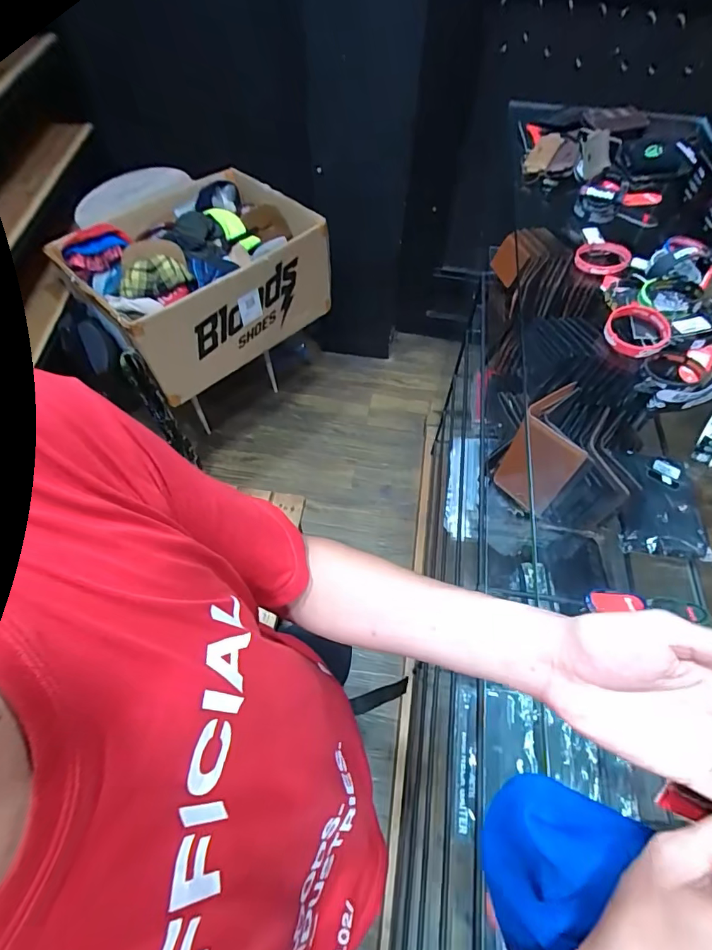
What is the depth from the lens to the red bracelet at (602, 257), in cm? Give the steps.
Opposite edges: (573, 258), (632, 258)
Actual size across the line of sight ~ 8.4 cm
Size in pixels = 632 - 573 = 59 px
Focal length ~ 450 px
Distance = focal length * actual size / size in pixels = 450 * 8.4 / 59 = 64.1 cm
